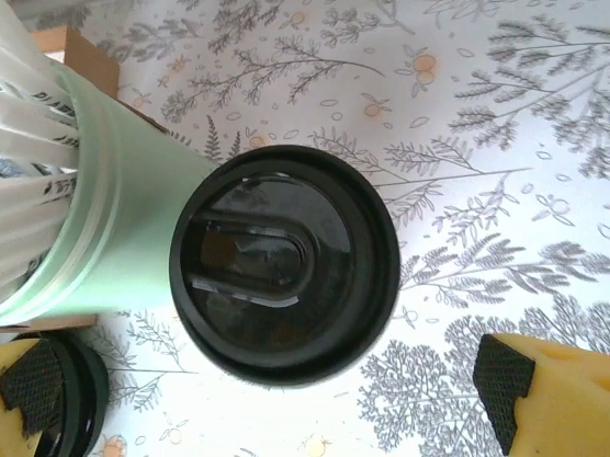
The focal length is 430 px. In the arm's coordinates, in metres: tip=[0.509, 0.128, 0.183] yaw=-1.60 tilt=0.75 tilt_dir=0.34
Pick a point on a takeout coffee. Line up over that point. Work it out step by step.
Takeout coffee: pixel (286, 265)
Going straight down, the gripper lands at: (314, 339)
Gap right in the image ≈ -0.009 m
Gap up in the image ≈ 0.024 m
Image right, in the arm's axes = (cos(yaw), sin(yaw)) = (cos(-1.60), sin(-1.60)) = (-0.029, -1.000)
Image up, in the arm's axes = (-sin(yaw), cos(yaw)) = (1.000, -0.029)
Move = gap right × image right + gap up × image up = -0.009 × (-0.029, -1.000) + 0.024 × (1.000, -0.029) = (0.024, 0.008) m
Target = tip + move = (0.509, 0.128) + (0.024, 0.008) = (0.533, 0.136) m
Distance to move = √(0.024² + 0.008²) = 0.025 m
Already lined up (within 0.02 m)? 0.025 ≥ 0.02, so no
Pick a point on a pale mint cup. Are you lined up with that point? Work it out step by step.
Pale mint cup: pixel (116, 249)
Going straight down, the gripper lands at: (314, 339)
Gap right in the image ≈ -0.071 m
Gap up in the image ≈ 0.032 m
Image right, in the arm's axes = (cos(yaw), sin(yaw)) = (cos(-1.60), sin(-1.60)) = (-0.029, -1.000)
Image up, in the arm's axes = (-sin(yaw), cos(yaw)) = (1.000, -0.029)
Move = gap right × image right + gap up × image up = -0.071 × (-0.029, -1.000) + 0.032 × (1.000, -0.029) = (0.034, 0.070) m
Target = tip + move = (0.509, 0.128) + (0.034, 0.070) = (0.543, 0.198) m
Distance to move = √(0.034² + 0.070²) = 0.078 m
Lined up (within 0.02 m)? 0.078 ≥ 0.02, so no
